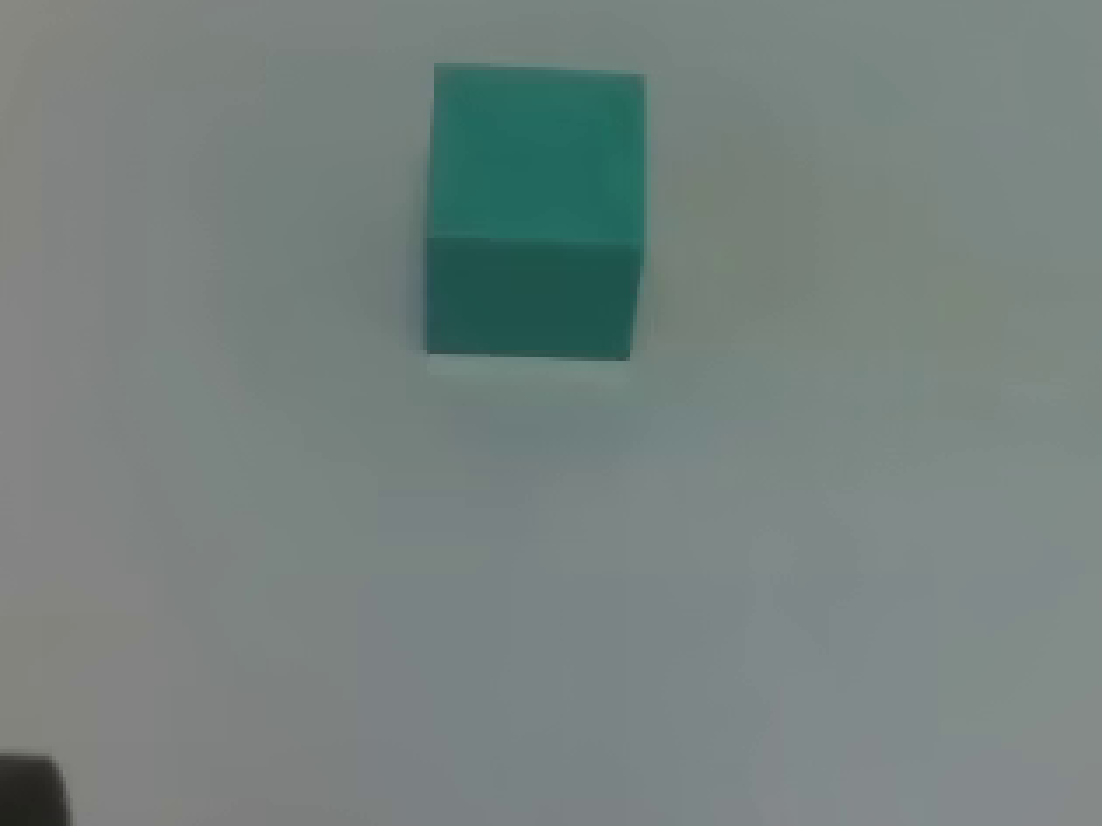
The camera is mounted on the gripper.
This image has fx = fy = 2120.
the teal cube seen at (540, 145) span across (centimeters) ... 3.7
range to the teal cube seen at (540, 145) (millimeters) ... 376
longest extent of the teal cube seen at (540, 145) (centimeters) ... 5.3
